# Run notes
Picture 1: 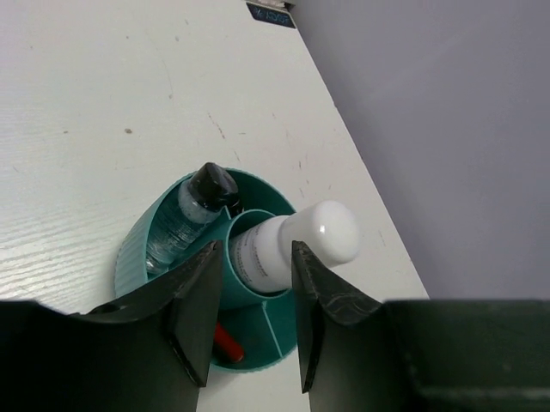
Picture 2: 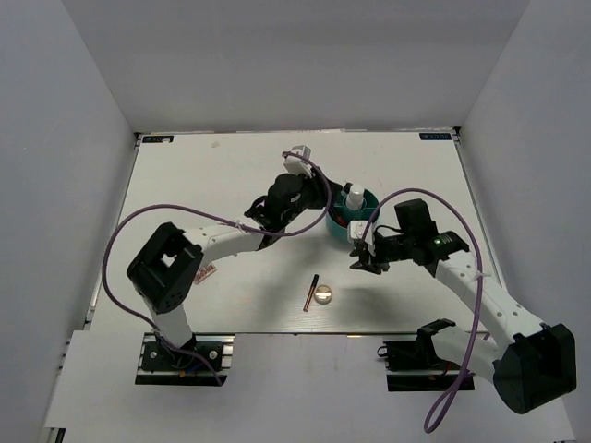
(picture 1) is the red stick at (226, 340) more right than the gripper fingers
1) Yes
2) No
2)
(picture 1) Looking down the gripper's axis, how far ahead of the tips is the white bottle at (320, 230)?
0.7 in.
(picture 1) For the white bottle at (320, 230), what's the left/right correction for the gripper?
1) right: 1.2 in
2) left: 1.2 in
1)
